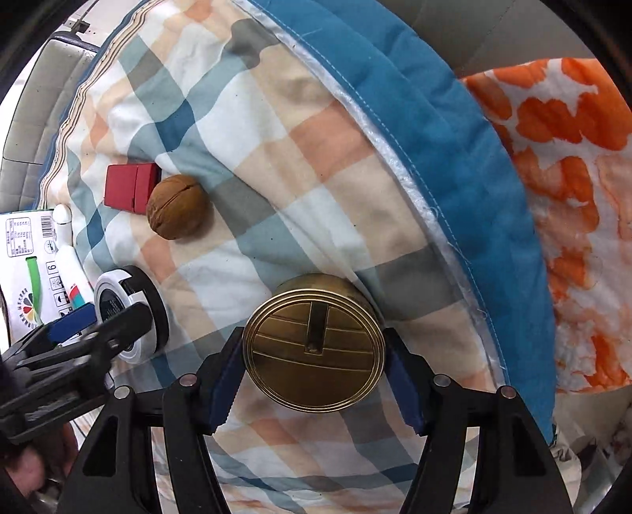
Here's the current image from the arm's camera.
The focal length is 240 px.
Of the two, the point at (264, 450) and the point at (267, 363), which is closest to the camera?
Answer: The point at (267, 363), I think.
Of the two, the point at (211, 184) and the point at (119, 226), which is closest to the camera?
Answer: The point at (211, 184), I think.
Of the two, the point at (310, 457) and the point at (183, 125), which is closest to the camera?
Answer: The point at (183, 125), I think.
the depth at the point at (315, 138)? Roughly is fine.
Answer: Close to 108 mm.
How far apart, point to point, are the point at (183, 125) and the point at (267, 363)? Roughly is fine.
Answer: My estimate is 144 mm.
